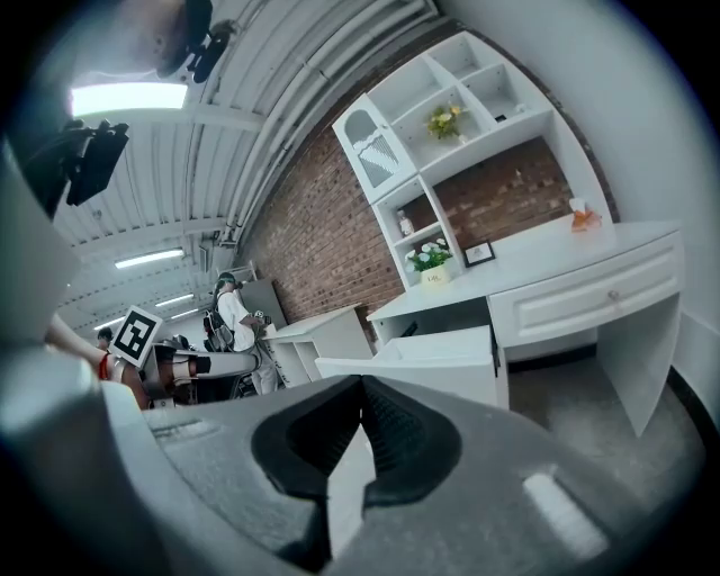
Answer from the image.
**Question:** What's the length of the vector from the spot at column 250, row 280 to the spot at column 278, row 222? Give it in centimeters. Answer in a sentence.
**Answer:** The distance from the spot at column 250, row 280 to the spot at column 278, row 222 is 139.7 centimeters.

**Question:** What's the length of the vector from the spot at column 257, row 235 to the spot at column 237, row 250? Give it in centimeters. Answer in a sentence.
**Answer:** The distance from the spot at column 257, row 235 to the spot at column 237, row 250 is 104.7 centimeters.

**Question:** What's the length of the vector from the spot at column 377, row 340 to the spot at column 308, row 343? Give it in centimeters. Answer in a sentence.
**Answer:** The distance from the spot at column 377, row 340 to the spot at column 308, row 343 is 58.4 centimeters.

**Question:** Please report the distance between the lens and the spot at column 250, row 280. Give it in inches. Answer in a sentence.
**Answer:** The camera is separated from the spot at column 250, row 280 by 108.1 inches.

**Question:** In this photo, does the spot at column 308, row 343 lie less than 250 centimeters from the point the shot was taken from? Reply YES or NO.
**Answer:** YES

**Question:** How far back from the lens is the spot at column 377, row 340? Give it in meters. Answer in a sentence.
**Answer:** The z-distance from the camera to the spot at column 377, row 340 is 1.452 meters.

